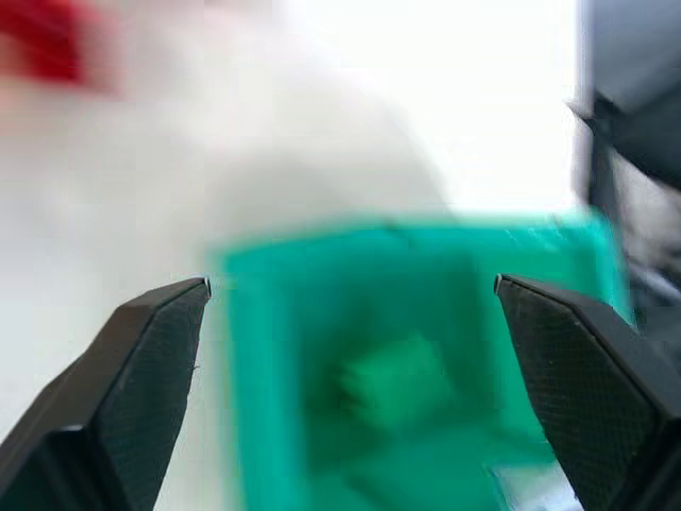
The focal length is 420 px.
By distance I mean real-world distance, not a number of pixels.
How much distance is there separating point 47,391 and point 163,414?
0.019m

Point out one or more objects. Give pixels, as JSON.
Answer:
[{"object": "green block", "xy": [394, 377]}]

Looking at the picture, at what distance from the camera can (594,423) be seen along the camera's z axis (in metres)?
0.066

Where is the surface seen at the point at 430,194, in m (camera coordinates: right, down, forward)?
(0.059, -0.038, 0.262)

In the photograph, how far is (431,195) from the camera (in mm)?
261

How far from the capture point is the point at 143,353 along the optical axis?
0.066 meters

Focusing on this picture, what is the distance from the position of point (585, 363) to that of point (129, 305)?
8.0 cm

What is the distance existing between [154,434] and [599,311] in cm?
7.9

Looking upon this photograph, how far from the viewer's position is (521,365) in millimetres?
92

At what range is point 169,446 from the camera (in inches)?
3.03

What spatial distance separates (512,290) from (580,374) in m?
0.030

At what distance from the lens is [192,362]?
9.2 centimetres

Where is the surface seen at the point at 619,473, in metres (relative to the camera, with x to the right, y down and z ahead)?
(0.042, 0.033, 0.062)

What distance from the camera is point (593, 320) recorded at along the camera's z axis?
0.069 m

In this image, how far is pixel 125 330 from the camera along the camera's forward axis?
0.069 m
